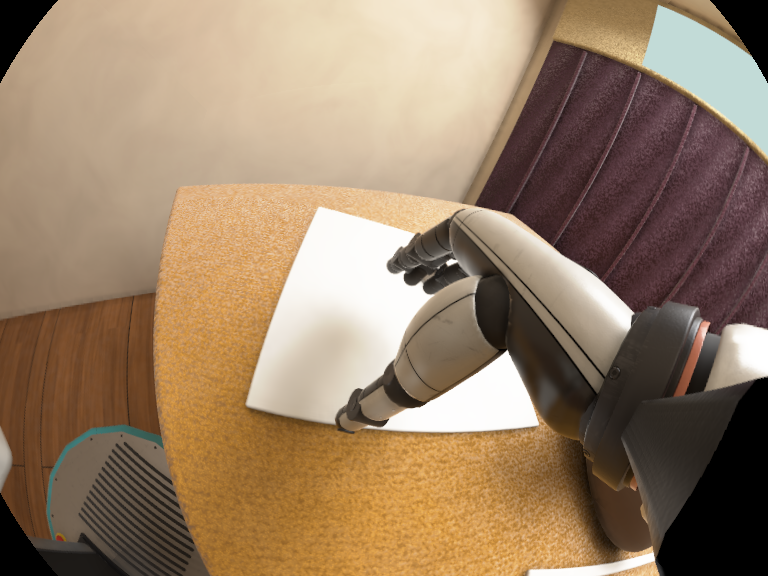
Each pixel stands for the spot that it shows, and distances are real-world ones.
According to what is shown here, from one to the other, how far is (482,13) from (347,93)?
921 mm

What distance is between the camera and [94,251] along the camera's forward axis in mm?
638

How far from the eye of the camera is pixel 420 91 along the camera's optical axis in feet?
3.365

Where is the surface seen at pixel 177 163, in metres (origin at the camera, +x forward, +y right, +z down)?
(0.707, -0.794, -0.479)

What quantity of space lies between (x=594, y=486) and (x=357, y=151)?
1365 millimetres

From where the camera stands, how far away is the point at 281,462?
0.576 ft

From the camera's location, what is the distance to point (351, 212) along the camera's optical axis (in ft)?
1.887

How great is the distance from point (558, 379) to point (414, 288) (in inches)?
14.07

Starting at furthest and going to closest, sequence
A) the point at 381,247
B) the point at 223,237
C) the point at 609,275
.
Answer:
the point at 609,275, the point at 381,247, the point at 223,237

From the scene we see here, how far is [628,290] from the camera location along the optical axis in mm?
922

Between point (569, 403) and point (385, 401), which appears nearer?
point (569, 403)

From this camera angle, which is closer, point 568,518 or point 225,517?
point 225,517

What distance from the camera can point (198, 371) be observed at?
203 mm

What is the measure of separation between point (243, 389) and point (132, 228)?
1123 millimetres

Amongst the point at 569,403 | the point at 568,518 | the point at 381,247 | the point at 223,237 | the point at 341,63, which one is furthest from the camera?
the point at 341,63

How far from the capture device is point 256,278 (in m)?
0.325

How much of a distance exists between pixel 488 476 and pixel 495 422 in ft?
0.230

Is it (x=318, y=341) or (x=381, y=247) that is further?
(x=381, y=247)

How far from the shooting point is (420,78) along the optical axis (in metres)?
0.970

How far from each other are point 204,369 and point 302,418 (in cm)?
11.0

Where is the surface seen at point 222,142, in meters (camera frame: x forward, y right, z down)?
(0.768, -0.622, -0.560)

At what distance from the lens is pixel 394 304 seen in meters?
0.374

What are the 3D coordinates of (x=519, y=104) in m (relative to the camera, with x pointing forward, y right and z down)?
(1.268, 0.892, -1.208)
